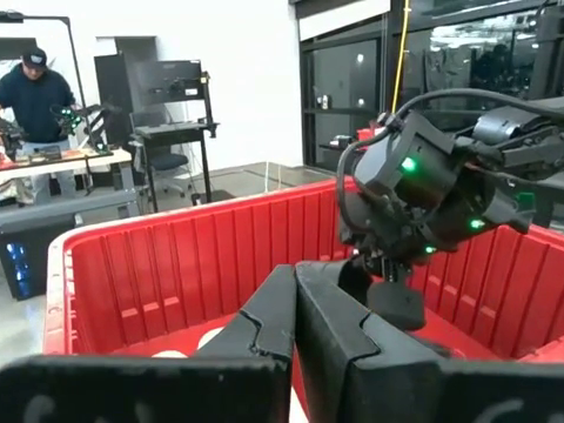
**Question:** Locate a person with one point.
**Answer:** (32, 101)

